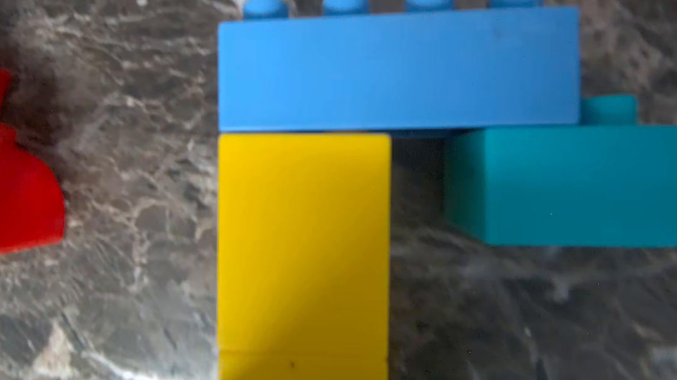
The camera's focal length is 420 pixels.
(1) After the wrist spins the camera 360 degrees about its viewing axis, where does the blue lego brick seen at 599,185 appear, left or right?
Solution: right
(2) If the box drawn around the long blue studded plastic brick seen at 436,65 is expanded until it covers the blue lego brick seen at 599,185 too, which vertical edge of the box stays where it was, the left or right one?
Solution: left
